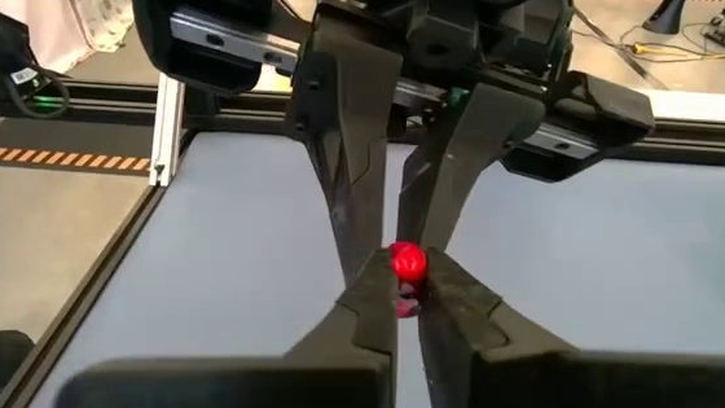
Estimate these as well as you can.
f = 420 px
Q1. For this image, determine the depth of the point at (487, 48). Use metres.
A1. Roughly 0.151 m

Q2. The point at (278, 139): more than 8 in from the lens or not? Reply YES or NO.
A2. YES

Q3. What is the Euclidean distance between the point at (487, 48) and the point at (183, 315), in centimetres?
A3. Roughly 27.1 cm

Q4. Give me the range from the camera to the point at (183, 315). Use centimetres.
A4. Roughly 30.5 cm

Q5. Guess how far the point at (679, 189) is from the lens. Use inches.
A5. Roughly 17.7 in

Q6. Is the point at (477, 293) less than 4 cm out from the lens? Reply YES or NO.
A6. NO

